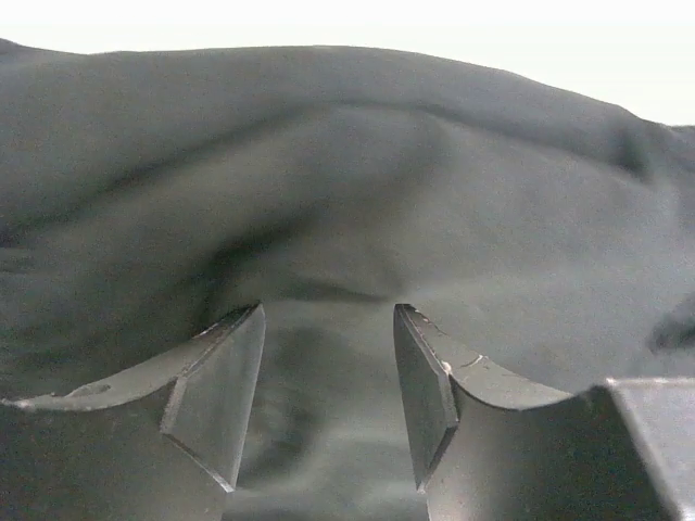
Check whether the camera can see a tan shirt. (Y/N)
N
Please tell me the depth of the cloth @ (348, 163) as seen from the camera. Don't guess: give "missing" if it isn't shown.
It's 14.1 cm away.
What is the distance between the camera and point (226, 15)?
About 11.5 cm.
